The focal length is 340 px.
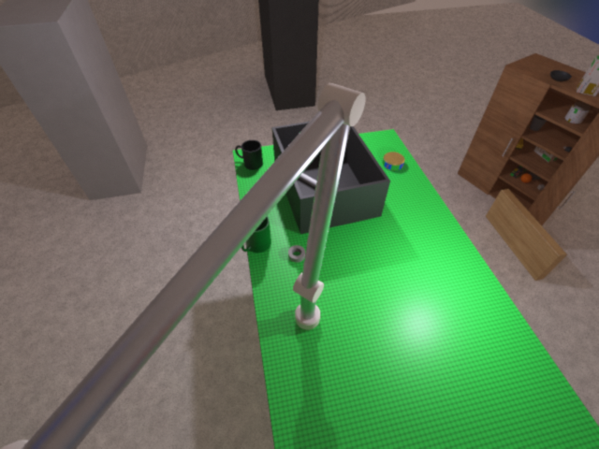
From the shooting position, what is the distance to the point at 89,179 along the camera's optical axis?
8.069ft

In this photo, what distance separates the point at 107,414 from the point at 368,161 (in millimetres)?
1687

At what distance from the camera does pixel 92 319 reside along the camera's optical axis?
6.451 ft

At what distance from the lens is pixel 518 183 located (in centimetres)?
242.3

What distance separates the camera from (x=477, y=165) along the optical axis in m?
2.58

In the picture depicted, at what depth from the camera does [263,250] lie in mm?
1118

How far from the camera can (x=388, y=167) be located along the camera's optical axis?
1382mm

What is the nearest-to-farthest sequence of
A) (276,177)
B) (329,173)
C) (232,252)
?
(232,252) → (276,177) → (329,173)

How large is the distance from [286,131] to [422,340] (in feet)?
2.84

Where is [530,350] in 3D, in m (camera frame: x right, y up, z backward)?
(0.612, -0.334, -0.908)

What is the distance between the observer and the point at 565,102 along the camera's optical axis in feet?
7.09

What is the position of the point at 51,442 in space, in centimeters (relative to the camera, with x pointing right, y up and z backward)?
(-23.4, -20.6, -32.3)

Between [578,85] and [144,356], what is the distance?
248.9cm

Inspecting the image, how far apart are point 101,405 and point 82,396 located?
2.0cm

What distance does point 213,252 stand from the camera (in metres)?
0.41

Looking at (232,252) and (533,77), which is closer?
(232,252)

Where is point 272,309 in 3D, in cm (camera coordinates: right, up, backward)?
(-7.7, -24.5, -99.0)

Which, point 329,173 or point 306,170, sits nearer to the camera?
point 329,173

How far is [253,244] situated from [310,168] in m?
0.46

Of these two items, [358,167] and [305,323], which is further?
[358,167]

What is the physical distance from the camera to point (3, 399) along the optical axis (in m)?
1.69

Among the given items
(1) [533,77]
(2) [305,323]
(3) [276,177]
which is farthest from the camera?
(1) [533,77]

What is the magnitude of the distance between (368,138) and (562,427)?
3.836ft
